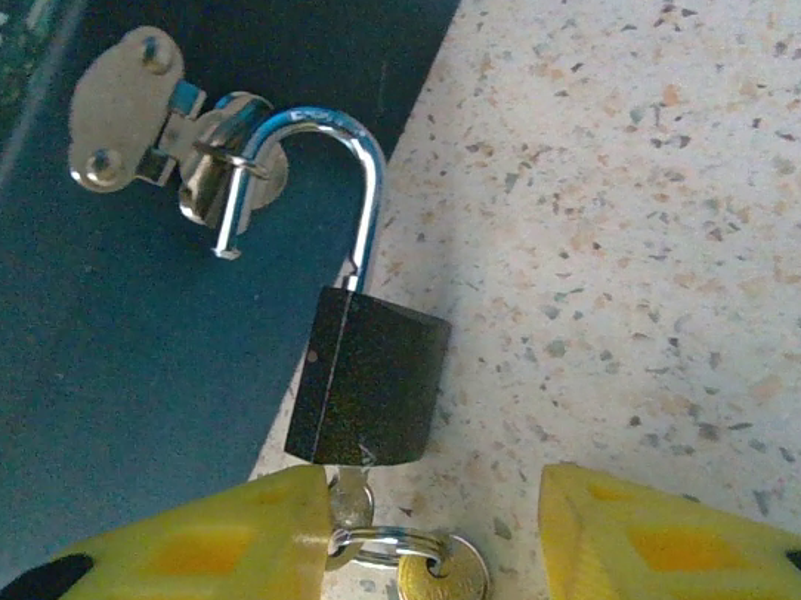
Given a maximum fingertip travel of 6.3 cm, is the key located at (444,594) out of reach of the gripper? True or false?

False.

Looking at this image, would you say the padlock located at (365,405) sits more than 4 cm from the gripper's fingertips in a direct line? True or false?

False.

